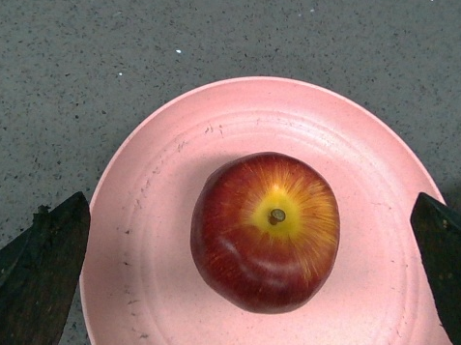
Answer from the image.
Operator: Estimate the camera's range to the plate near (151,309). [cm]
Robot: 21.8 centimeters
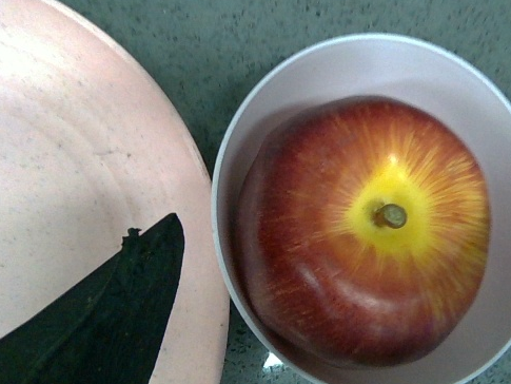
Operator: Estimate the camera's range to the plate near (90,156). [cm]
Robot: 15.1 centimeters
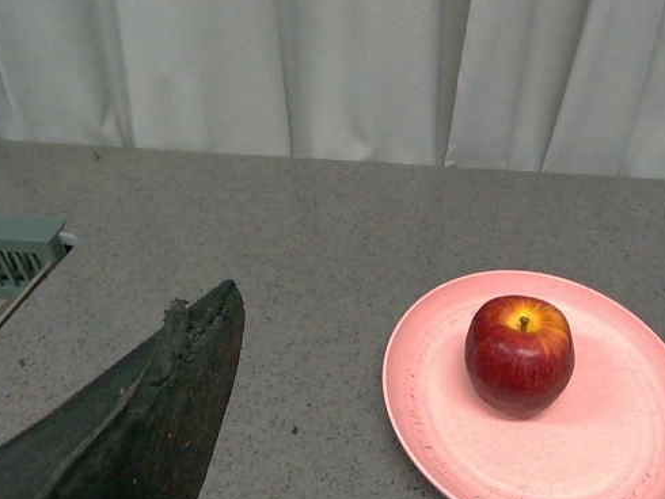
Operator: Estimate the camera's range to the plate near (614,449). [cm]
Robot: 37.4 centimeters
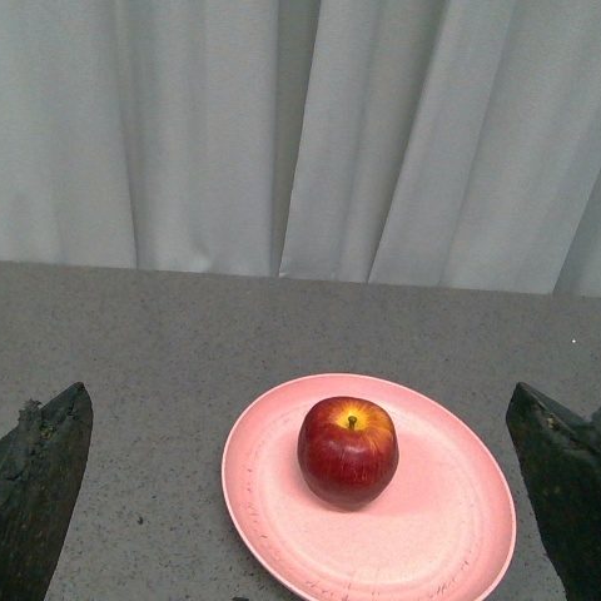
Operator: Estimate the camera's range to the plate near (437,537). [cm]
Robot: 37.5 centimeters
